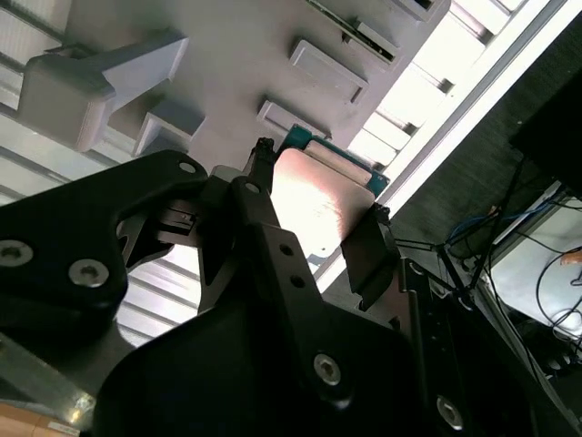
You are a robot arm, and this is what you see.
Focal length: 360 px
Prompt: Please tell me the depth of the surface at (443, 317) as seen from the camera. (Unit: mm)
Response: Approx. 96 mm

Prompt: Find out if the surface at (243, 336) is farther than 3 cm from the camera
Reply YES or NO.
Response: YES

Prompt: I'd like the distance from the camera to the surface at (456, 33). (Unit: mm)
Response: Approx. 249 mm

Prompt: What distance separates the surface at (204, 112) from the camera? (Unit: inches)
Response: Approx. 11.0 in

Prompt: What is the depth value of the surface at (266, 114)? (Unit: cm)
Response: Approx. 26.8 cm

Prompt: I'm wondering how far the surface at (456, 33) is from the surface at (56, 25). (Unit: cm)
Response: Approx. 28.3 cm

